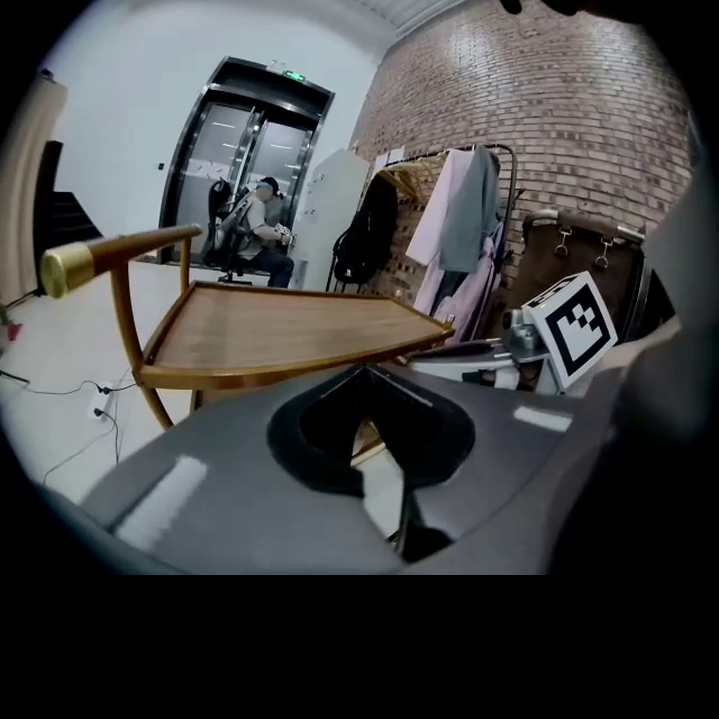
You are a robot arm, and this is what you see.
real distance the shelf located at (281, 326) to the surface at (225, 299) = 15 centimetres.
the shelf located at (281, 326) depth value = 28 centimetres.
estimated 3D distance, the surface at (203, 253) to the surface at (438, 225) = 176 centimetres.
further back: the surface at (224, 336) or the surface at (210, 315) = The surface at (210, 315).
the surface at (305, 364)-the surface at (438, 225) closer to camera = The surface at (305, 364).
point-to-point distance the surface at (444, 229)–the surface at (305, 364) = 56 centimetres.
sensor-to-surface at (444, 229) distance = 52 centimetres.
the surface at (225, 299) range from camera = 30 centimetres.
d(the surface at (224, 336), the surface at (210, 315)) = 7 centimetres.
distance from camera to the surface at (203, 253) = 116 centimetres.
